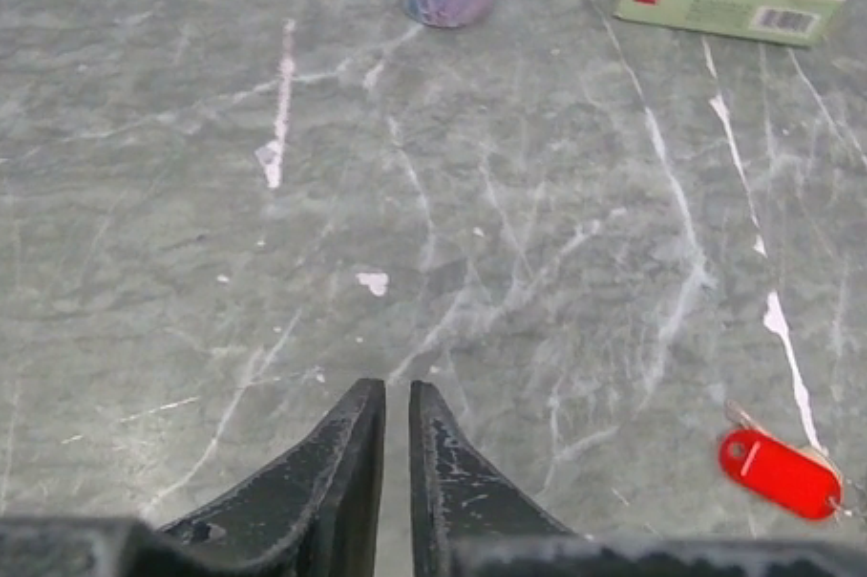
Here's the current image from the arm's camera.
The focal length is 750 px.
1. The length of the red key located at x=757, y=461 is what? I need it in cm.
5.0 centimeters.
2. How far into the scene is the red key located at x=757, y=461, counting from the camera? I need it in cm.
29.7 centimeters.
